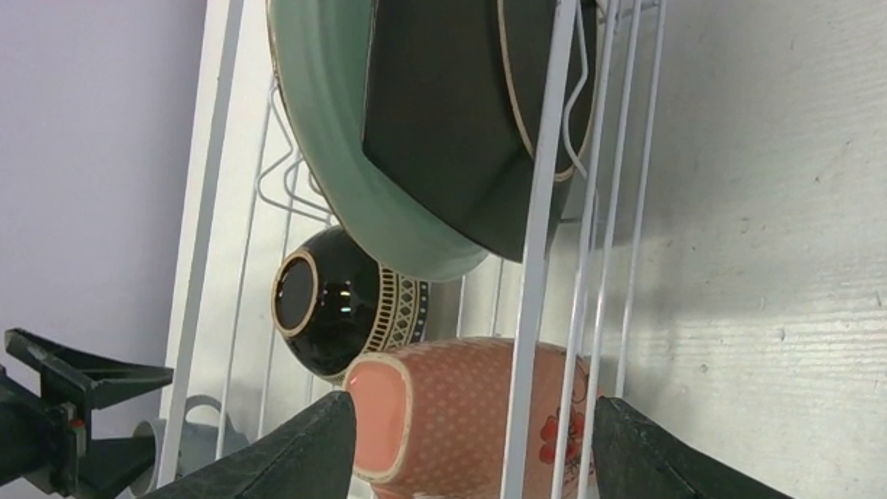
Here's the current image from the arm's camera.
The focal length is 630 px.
The distance from the fingertips to the pale teal plate located at column 334, row 18 is 14.1 cm.
